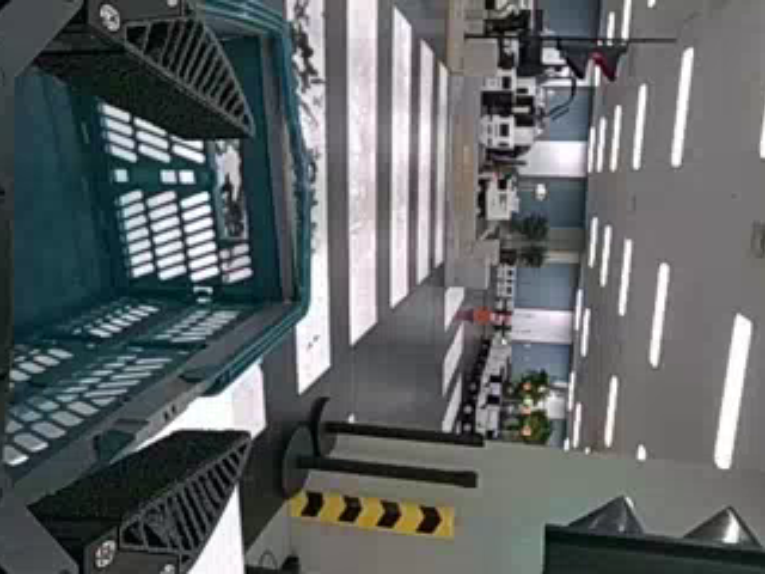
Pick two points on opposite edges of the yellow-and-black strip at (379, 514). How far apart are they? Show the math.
True size ≈ 77.8 cm
Edge pixels: (292, 504), (453, 524)
Size in the image = √((453 − 292)² + (524 − 504)²) = 162 px
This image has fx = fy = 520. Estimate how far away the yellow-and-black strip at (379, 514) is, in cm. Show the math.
Depth = focal length × true size / size in the image = 520 × 77.8 / 162 = 249.7 cm
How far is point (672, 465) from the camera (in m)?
2.90
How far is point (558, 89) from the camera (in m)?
12.38
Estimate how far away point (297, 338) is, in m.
2.47
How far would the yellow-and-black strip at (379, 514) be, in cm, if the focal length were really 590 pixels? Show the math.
Depth = focal length × true size / size in the image = 590 × 77.8 / 162 = 283.3 cm
